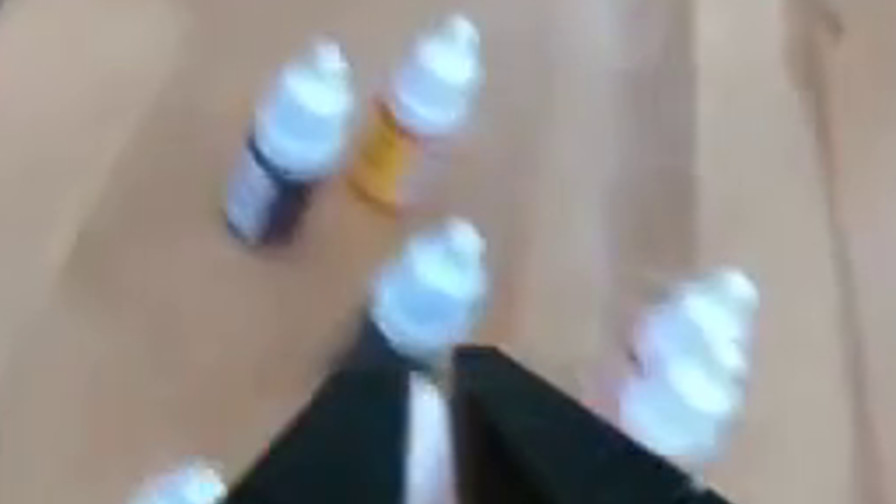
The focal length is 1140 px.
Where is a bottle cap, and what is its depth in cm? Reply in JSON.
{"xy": [432, 288], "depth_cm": 19.9}
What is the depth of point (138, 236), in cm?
23.5
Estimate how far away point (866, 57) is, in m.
0.385
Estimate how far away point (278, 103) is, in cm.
22.3
